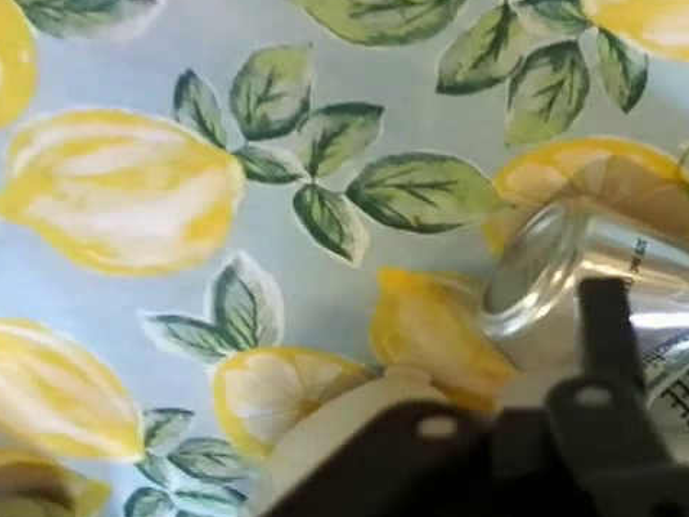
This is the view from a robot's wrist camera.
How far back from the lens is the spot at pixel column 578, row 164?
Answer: 13.6 in.
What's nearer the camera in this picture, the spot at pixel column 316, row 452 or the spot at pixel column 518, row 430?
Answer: The spot at pixel column 518, row 430.
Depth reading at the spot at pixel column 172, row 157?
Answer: 14.8 in.
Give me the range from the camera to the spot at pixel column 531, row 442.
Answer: 5.0 in.
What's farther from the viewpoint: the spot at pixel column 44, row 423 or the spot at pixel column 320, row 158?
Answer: The spot at pixel column 44, row 423.
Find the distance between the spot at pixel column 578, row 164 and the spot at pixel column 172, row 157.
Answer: 5.4 in.
